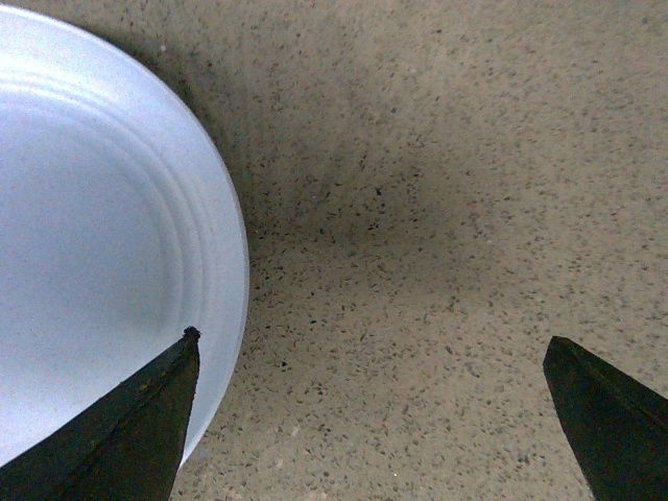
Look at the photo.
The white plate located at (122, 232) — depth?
Approximately 18.0 centimeters.

